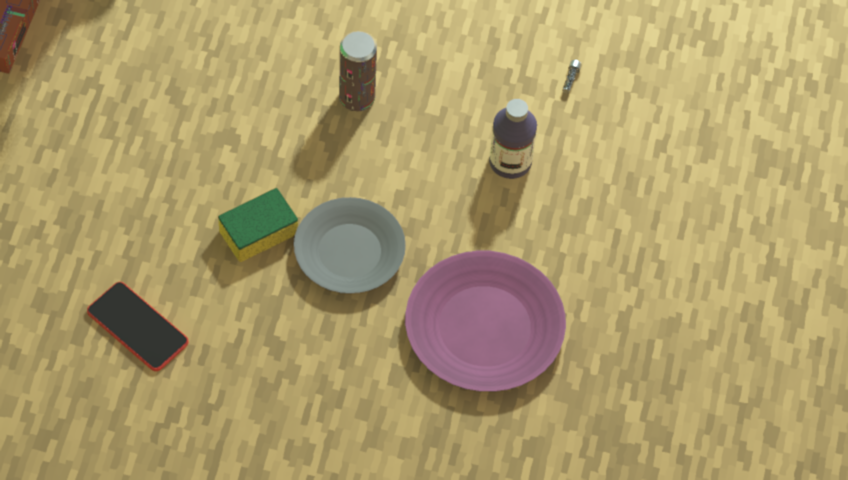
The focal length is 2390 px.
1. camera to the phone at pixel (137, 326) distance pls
The camera is 3.27 metres from the phone at pixel (137, 326).
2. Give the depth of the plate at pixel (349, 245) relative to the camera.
It's roughly 3.36 metres from the lens.
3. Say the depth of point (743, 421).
Roughly 3.24 metres from the viewpoint.
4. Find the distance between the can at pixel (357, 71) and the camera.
Close to 3.39 metres.
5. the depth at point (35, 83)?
The depth is 3.48 metres.
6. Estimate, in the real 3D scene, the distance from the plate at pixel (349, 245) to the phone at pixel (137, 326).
Around 0.32 metres.
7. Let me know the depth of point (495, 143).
Depth: 3.38 metres.
